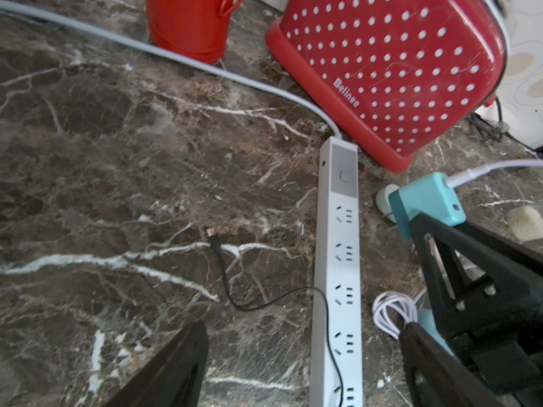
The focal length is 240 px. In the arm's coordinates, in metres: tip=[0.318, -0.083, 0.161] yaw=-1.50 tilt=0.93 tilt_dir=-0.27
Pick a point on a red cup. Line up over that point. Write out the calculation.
Red cup: pixel (189, 14)
Where the gripper would land: (235, 318)
Gap right in the image ≈ -0.084 m
Gap up in the image ≈ 0.274 m
Image right, in the arm's axes = (cos(yaw), sin(yaw)) = (cos(-1.50), sin(-1.50)) = (0.071, -0.997)
Image up, in the arm's axes = (-sin(yaw), cos(yaw)) = (0.997, 0.071)
Move = gap right · image right + gap up · image up = -0.084 · (0.071, -0.997) + 0.274 · (0.997, 0.071) = (0.267, 0.103) m
Target = tip + move = (0.318, -0.083) + (0.267, 0.103) = (0.585, 0.020) m
Length of the move = √(0.267² + 0.103²) = 0.286 m
Lined up to begin with (within 0.02 m)? 0.286 ≥ 0.02, so no
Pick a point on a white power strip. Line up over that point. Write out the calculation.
White power strip: pixel (336, 267)
Where the gripper would land: (235, 318)
Gap right in the image ≈ 0.098 m
Gap up in the image ≈ 0.046 m
Image right, in the arm's axes = (cos(yaw), sin(yaw)) = (cos(-1.50), sin(-1.50)) = (0.071, -0.997)
Image up, in the arm's axes = (-sin(yaw), cos(yaw)) = (0.997, 0.071)
Move = gap right · image right + gap up · image up = 0.098 · (0.071, -0.997) + 0.046 · (0.997, 0.071) = (0.053, -0.094) m
Target = tip + move = (0.318, -0.083) + (0.053, -0.094) = (0.371, -0.177) m
Length of the move = √(0.053² + (-0.094)²) = 0.108 m
Lined up to begin with (within 0.02 m)? 0.108 ≥ 0.02, so no
